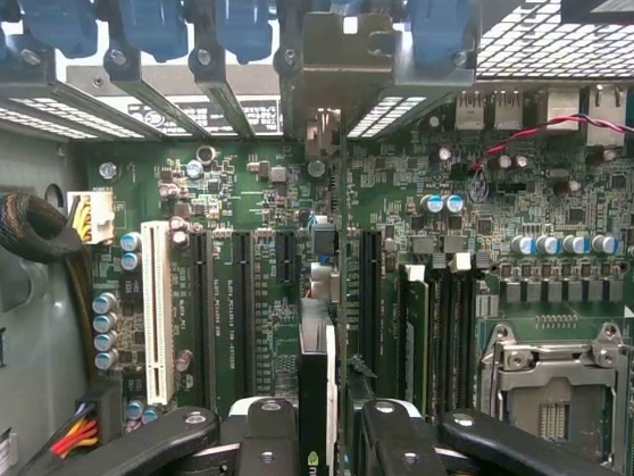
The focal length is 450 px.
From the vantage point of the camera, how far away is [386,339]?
22.4cm

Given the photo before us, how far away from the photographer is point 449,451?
3.86 inches

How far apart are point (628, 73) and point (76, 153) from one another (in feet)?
0.788

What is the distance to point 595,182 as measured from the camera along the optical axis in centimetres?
22.5

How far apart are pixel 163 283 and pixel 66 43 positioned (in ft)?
0.429

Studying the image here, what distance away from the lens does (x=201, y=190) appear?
8.40 inches

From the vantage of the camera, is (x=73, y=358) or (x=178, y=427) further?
(x=73, y=358)

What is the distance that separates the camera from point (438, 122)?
21.0 cm

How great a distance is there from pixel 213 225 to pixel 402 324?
0.105m

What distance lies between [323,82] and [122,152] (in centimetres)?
13.8

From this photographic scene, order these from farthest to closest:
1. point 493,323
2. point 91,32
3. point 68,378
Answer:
point 493,323
point 68,378
point 91,32

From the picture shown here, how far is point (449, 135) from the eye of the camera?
214 millimetres

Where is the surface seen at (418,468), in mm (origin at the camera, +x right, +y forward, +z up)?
(18, 82, -42)

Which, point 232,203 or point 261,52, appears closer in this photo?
point 261,52

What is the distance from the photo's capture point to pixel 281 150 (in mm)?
215

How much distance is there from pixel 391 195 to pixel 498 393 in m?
0.113

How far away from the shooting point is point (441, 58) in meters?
0.105

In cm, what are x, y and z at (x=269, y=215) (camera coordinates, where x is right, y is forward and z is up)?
(-2.3, 21.7, 1.1)

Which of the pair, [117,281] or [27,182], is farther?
[117,281]

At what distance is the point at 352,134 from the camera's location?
0.198 meters

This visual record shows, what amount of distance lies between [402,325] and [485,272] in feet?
0.162

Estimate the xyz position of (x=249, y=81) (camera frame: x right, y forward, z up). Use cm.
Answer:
(-1.7, 11.3, 4.0)

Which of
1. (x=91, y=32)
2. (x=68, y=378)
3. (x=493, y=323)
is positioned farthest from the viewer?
(x=493, y=323)
